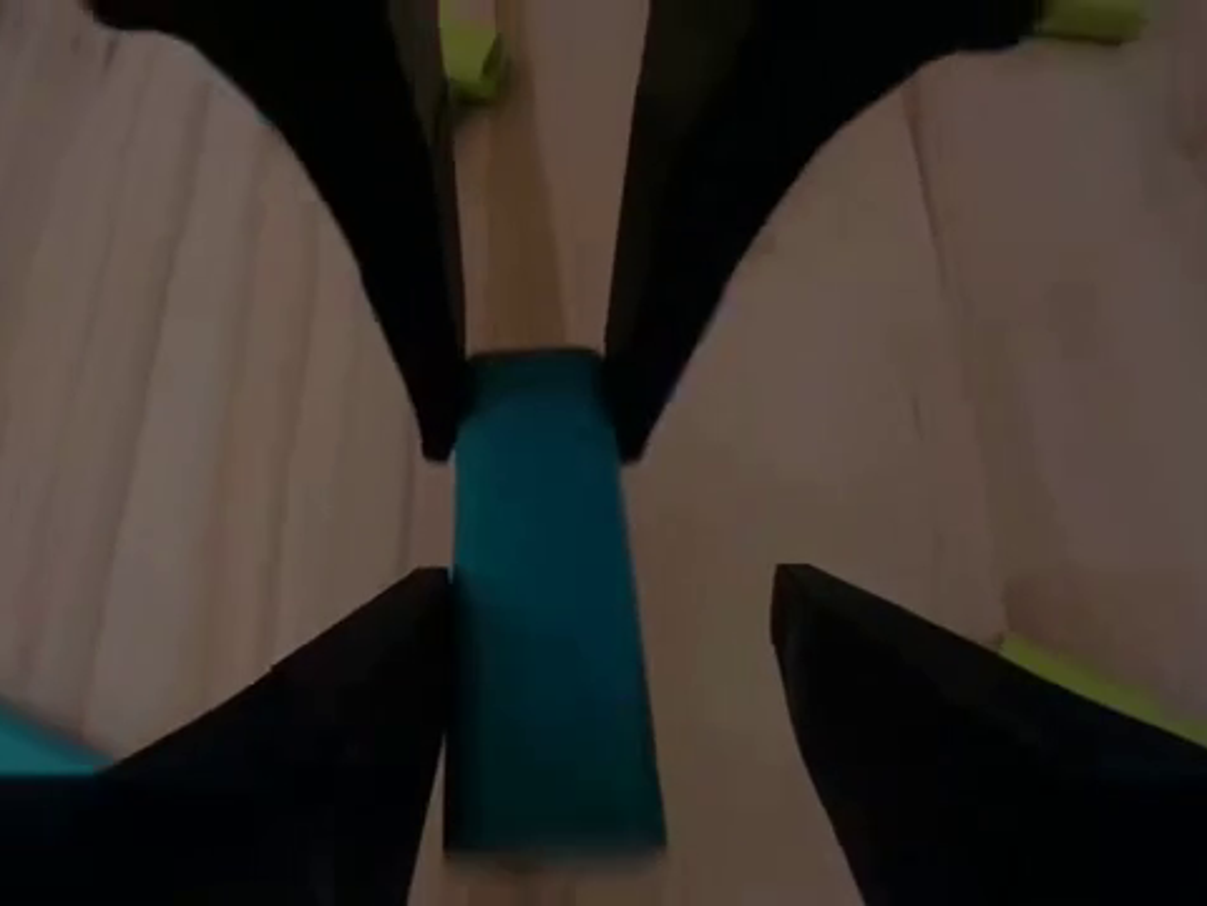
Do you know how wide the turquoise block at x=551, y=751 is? Approximately 0.8 inches.
